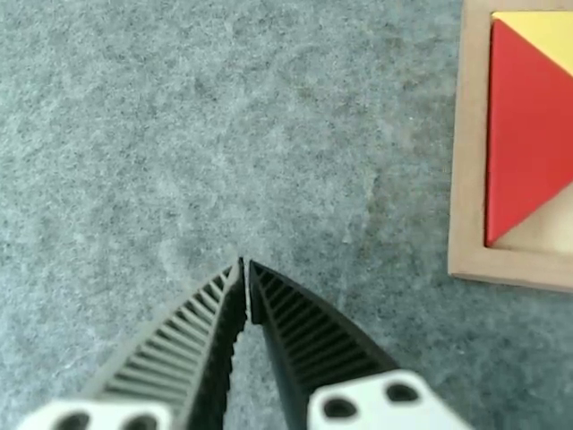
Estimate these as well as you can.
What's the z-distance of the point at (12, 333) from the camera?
17.8 cm

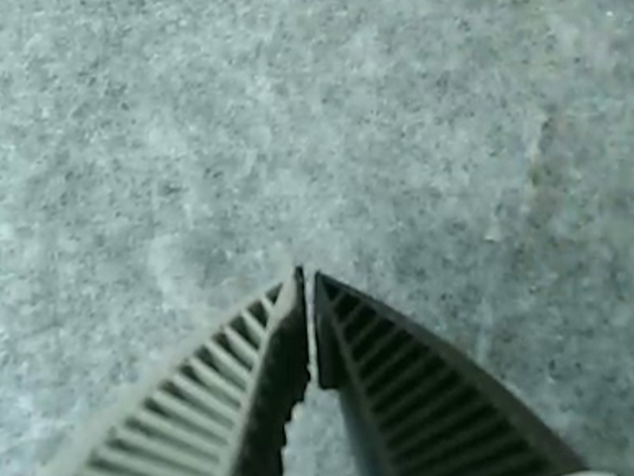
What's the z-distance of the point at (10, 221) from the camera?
19.2 cm

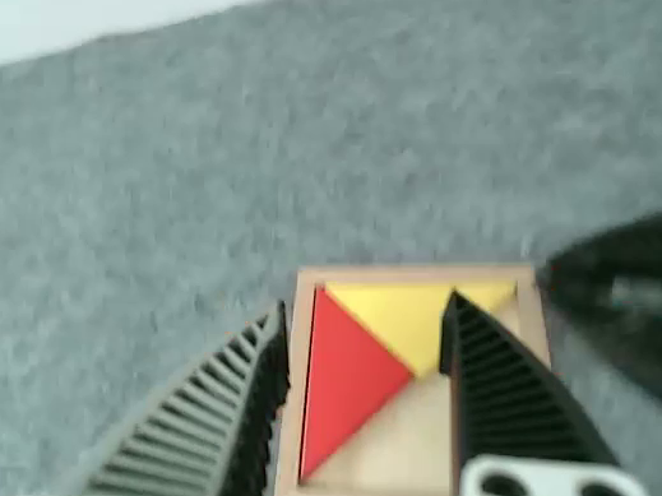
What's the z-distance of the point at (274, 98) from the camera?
38.7 cm

